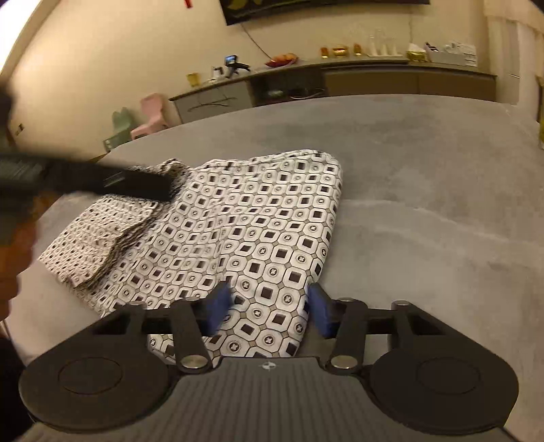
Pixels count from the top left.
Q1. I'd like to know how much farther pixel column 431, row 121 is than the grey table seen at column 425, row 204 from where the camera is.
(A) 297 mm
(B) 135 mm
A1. (B) 135 mm

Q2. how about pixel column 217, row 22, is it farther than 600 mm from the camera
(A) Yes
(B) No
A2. (A) Yes

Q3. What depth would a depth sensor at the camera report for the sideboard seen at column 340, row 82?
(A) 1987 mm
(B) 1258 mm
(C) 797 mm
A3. (B) 1258 mm

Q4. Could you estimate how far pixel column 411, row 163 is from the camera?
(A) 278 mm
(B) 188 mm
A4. (A) 278 mm

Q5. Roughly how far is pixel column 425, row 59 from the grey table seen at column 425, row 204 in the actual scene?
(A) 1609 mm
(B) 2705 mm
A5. (A) 1609 mm

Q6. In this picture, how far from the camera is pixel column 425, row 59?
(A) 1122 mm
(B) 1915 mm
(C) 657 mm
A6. (A) 1122 mm

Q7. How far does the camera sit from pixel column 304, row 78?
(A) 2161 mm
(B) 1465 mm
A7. (B) 1465 mm

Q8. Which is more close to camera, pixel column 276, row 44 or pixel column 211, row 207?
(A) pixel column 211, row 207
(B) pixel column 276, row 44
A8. (A) pixel column 211, row 207

